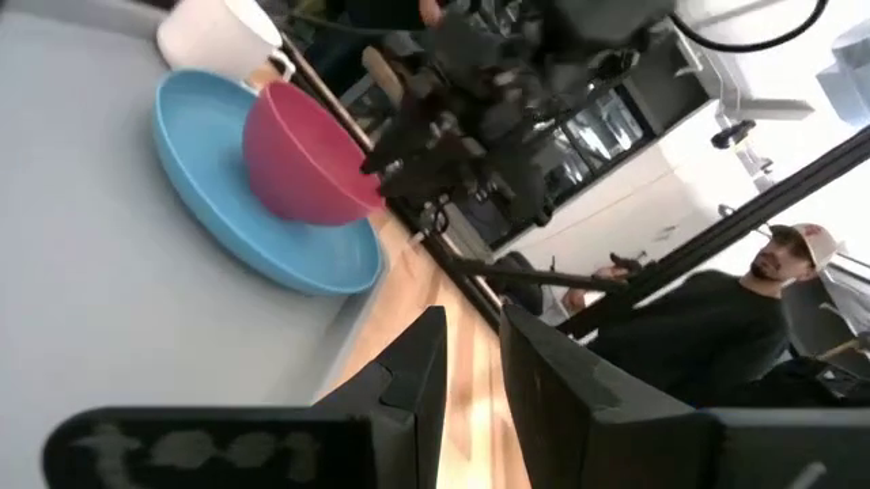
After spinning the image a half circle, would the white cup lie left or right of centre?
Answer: right
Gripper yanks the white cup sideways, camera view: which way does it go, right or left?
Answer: right
